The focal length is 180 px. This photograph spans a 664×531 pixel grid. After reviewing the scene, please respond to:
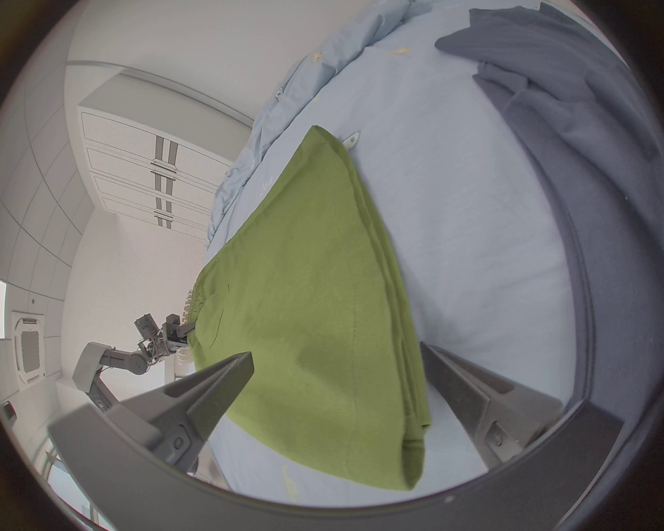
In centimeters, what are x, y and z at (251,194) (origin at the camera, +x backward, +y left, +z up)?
(-44.0, 21.4, 19.5)

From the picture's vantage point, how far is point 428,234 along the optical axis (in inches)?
3.45

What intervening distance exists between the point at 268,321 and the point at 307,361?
6.3 centimetres

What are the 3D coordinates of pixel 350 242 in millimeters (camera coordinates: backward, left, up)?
(-115, -13, 15)

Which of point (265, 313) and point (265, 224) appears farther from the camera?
point (265, 224)

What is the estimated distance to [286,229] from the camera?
0.587 feet

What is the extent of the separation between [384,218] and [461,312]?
0.236 feet

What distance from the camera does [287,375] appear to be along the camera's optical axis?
12.0 cm

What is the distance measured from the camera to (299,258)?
150mm

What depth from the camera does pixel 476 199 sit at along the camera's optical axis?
7.2 cm

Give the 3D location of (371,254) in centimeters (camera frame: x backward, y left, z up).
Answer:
(-10.4, -2.4, 0.7)

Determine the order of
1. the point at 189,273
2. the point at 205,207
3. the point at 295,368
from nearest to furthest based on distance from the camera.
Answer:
1. the point at 295,368
2. the point at 205,207
3. the point at 189,273

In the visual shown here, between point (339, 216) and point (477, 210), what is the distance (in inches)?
3.46

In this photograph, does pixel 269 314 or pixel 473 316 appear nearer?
pixel 473 316

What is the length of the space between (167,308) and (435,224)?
138.52 inches

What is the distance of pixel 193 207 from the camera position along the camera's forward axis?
59.33 inches

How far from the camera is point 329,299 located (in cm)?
11.5

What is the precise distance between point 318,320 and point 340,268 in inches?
1.51

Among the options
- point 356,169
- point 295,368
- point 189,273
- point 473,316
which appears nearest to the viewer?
point 473,316

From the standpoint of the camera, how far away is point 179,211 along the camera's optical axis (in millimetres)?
1523

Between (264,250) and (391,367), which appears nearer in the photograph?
(391,367)

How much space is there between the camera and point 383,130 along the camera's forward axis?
5.21 inches

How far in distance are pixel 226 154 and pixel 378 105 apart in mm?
1374
